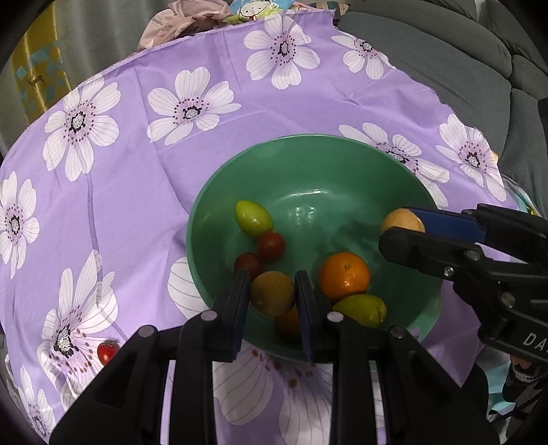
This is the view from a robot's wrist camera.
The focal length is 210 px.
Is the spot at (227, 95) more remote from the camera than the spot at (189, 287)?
yes

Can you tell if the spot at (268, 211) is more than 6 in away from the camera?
yes

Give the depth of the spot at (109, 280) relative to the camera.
about 7.2 in

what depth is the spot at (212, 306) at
about 3.4 in

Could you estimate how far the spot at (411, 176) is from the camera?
about 6.4 in

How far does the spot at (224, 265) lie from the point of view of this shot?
about 7.2 in

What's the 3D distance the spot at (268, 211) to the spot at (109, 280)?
about 8.2 in

